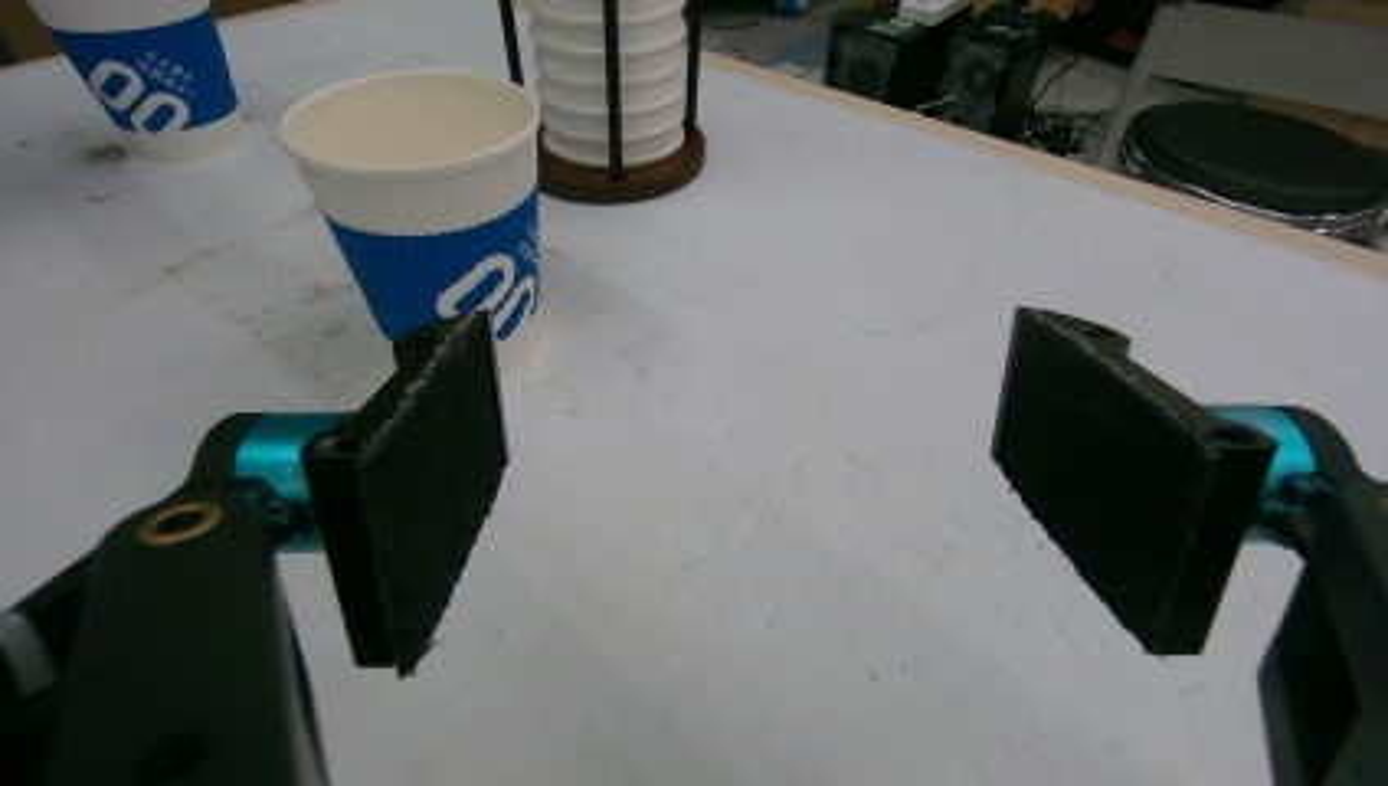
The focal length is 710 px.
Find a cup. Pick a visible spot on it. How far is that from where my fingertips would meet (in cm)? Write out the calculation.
Where the fingertips would meet: pixel (749, 433), depth ~ 11.2 cm
Cup: pixel (410, 142), depth ~ 25.3 cm
Forward = object depth - fingertip depth = 25.3 - 11.2 = 14.1 cm
Right of the fingertips ~ -11.0 cm
Down from the fingertips ~ -9.6 cm
Straight-line distance = sqrt(forward**2 + right**2 + down**2) = sqrt(14.1**2 + (-11.0)**2 + (-9.6)**2) = 20.3 cm
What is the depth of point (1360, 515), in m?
0.066
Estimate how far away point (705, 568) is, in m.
0.211
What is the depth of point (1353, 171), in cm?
89.6
